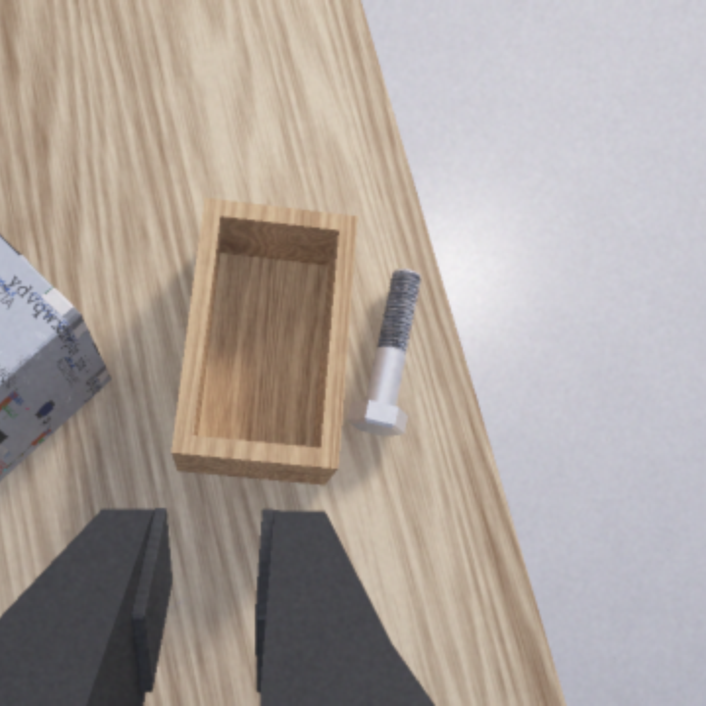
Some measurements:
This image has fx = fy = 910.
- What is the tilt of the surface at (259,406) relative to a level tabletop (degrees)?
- 0°
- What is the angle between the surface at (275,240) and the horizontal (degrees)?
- 90°
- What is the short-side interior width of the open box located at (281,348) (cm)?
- 4.2 cm
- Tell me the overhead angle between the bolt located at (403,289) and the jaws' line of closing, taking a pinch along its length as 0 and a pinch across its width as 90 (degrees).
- 78°
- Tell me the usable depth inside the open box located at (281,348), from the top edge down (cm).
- 3.4 cm
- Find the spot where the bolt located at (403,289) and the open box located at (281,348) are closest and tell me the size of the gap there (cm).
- 0.5 cm
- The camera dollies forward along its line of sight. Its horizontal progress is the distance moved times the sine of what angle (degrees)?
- 18°
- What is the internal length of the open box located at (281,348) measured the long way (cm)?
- 7.8 cm
